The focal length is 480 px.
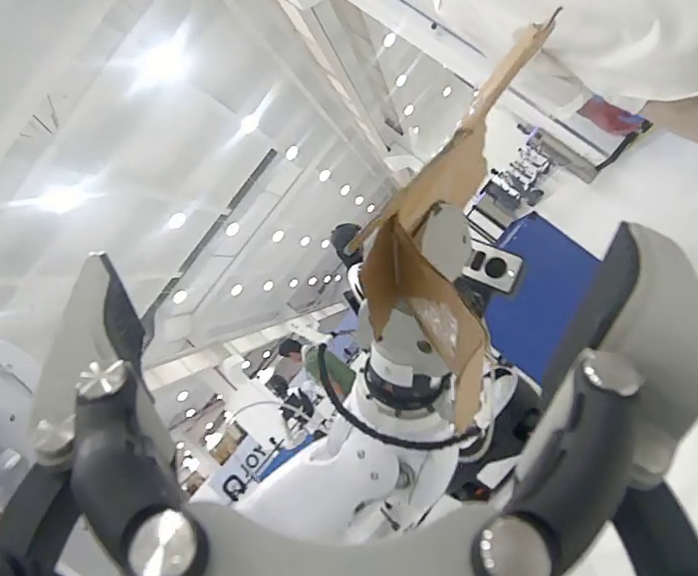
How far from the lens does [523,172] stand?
19.656 feet

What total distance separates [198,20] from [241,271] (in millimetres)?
4045

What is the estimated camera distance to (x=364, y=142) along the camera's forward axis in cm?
732.8

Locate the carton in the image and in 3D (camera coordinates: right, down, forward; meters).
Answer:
[415, 288], at (0.039, -0.002, 0.265)

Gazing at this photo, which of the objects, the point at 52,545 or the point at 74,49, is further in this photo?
the point at 74,49

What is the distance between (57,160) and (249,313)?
13.275ft

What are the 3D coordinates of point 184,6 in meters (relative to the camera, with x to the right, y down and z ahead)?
(-1.492, -2.612, 4.020)

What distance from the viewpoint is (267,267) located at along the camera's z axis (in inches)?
300.41

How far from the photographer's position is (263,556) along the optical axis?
0.204 ft

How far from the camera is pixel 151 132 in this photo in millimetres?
4785

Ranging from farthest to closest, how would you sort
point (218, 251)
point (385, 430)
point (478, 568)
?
point (218, 251) → point (385, 430) → point (478, 568)

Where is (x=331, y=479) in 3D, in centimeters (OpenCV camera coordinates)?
(-1.2, 15.2, 40.4)

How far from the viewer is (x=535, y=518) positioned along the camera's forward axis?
2.68 inches

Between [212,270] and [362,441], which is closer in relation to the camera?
[362,441]

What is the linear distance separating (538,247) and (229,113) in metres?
4.785

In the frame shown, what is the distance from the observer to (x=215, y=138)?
5.509m

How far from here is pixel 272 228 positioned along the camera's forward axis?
24.612ft

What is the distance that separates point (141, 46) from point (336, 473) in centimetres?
468.4
